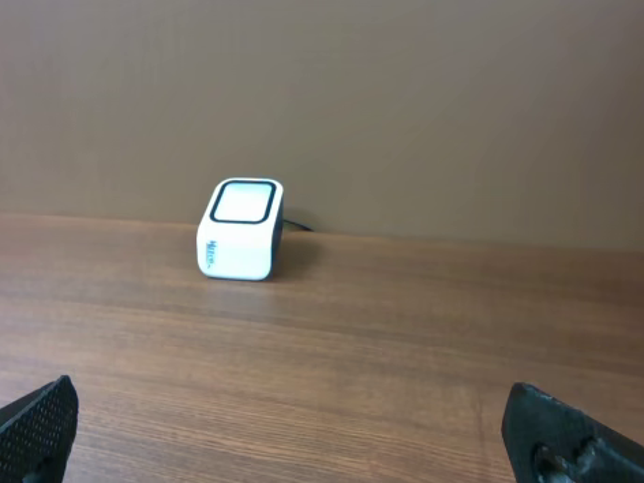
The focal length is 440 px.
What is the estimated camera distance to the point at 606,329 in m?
0.440

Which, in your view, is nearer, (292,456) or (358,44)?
(292,456)

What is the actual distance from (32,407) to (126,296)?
438mm

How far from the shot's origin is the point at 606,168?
21.86 inches

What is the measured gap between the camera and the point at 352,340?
41.8 centimetres

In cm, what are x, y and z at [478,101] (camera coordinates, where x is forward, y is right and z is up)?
(54.2, 18.6, 16.7)

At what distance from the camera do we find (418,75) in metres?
0.539

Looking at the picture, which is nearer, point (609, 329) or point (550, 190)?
point (609, 329)

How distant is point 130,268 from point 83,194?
22.5cm

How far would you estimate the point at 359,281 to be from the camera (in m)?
0.516

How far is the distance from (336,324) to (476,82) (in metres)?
0.330

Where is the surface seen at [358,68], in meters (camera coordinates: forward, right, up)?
(0.544, 0.043, 0.210)

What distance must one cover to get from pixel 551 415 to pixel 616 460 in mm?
15

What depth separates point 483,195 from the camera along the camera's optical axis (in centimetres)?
59.1

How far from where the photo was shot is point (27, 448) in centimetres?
7.4

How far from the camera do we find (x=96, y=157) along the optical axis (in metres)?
0.647

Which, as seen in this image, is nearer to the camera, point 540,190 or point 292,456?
point 292,456

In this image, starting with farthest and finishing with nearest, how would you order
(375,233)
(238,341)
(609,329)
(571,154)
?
(375,233), (571,154), (609,329), (238,341)

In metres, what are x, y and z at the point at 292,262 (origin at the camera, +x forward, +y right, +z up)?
(0.557, -0.038, -0.027)

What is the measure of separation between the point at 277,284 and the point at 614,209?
43.0cm

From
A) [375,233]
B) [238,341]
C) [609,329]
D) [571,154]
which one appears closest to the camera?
[238,341]

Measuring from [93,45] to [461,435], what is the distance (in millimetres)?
627

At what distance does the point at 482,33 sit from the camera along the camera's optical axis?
0.510 metres
